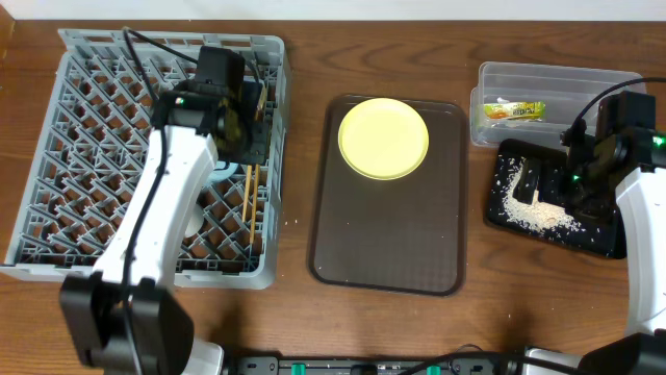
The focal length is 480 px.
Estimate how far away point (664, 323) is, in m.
0.407
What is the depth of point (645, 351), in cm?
39.2
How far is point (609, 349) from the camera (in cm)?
43.7
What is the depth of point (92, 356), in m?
0.447
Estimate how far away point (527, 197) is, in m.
0.693
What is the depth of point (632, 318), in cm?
44.5
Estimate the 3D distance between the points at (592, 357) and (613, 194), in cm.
21.4
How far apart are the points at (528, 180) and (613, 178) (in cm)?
16.6
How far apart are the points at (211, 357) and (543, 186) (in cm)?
52.1
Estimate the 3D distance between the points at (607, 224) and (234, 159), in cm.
55.1
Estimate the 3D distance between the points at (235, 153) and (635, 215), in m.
0.489
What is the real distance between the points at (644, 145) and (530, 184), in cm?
20.2
